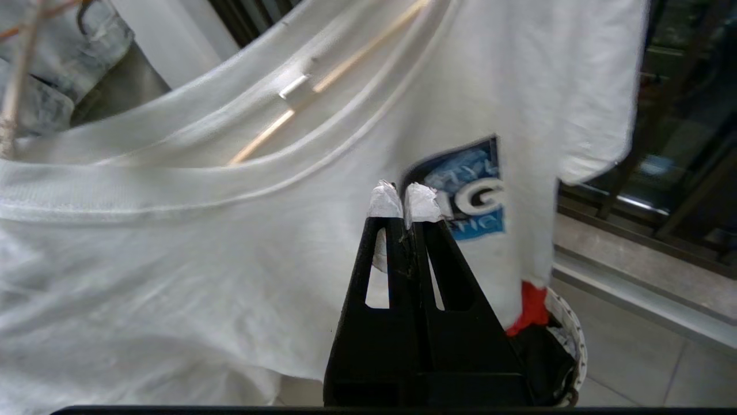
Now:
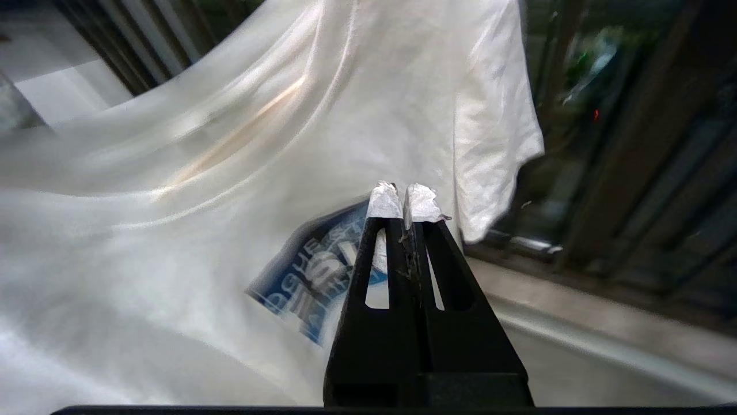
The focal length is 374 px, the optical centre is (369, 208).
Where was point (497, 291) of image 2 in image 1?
[583, 251]
